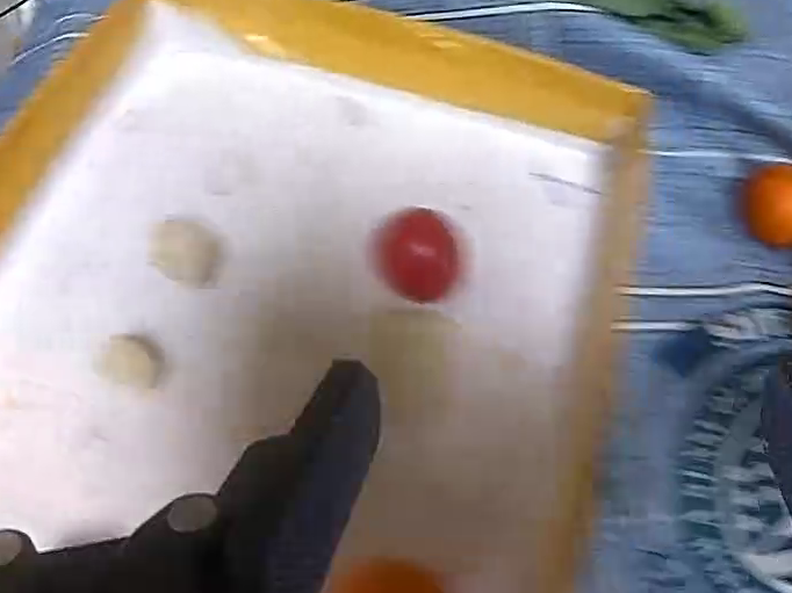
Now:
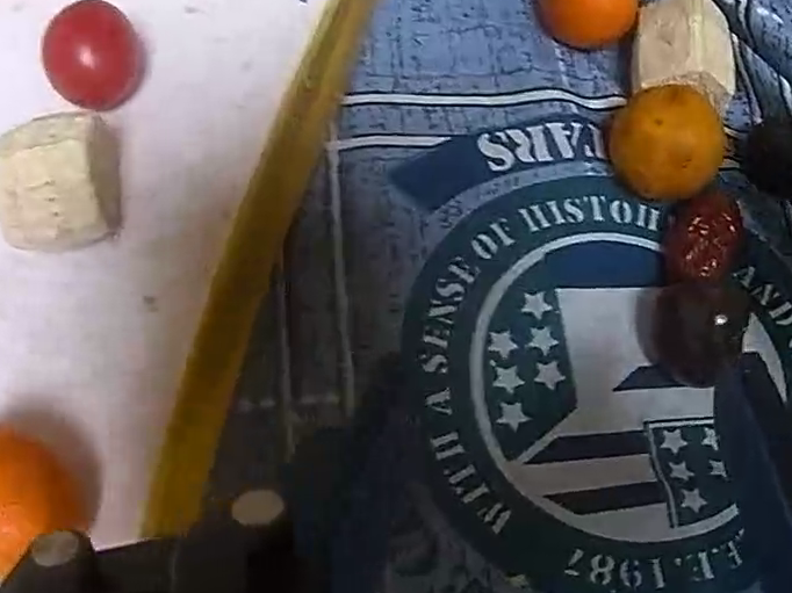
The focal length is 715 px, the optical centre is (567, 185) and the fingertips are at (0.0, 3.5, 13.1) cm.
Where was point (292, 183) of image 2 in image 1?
[595, 368]
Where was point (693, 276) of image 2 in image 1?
out of view
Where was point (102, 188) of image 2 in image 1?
[446, 372]
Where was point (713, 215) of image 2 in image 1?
out of view
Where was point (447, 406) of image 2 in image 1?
[702, 519]
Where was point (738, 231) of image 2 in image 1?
out of view
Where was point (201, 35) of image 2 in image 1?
[484, 233]
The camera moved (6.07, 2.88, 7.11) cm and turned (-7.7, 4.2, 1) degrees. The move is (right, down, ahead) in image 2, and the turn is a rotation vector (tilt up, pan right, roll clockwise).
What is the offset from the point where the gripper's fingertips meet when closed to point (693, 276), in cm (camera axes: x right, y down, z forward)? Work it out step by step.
In image 1: out of view, so can't triangulate
Depth ~ 18.4 cm
Right of the camera = (x - centre x) * depth / focal length = (693 - 567) * 18.4 / 715 = 3.2 cm
Down from the camera = (y - centre y) * depth / focal length = (276 - 185) * 18.4 / 715 = 2.3 cm
From the fingertips = (right, down, depth) - fingertips = (3.2, 2.3, 18.4) - (0.0, 3.5, 13.1) = (3.2, -1.2, 5.3) cm
Would the fingertips close on that exact spot? no
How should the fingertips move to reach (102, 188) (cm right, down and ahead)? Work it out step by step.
In image 1: (446, 372)
Lens distortion: too large to triangulate
Depth ~ 14.8 cm
Right of the camera ~ -11.3 cm
Down from the camera ~ 0.1 cm
From the fingertips = (right, down, depth) - fingertips = (-11.3, 0.1, 14.8) - (0.0, 3.5, 13.1) = (-11.3, -3.4, 1.7) cm
Would the fingertips close on that exact spot? no
